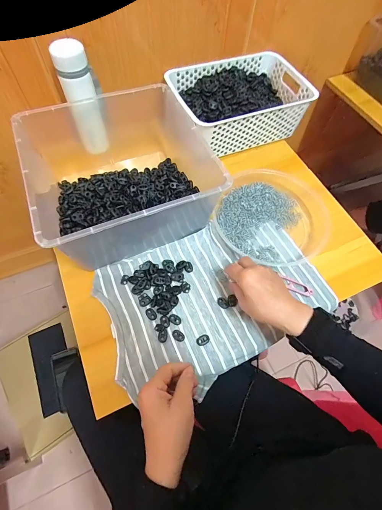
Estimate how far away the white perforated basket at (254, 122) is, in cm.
65.1
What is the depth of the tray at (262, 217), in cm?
54.8
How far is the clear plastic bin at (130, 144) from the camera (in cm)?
53.2
